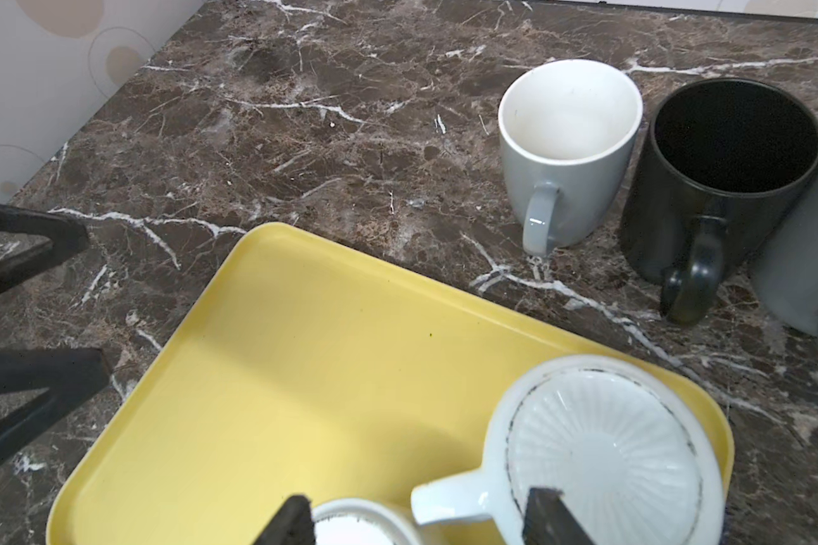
Q1. Drag the yellow tray located at (274, 356) horizontally toward the nearest side edge of the frame. Which of its sides is at the back, right or left?
A1. Right.

Q2. Is the pixel column number of the upturned white mug higher than that of the image's centre column?
A2. Yes.

Q3. If you stood opposite the camera facing the lens, which side is the upturned white mug on, right or left?
A3. Left.

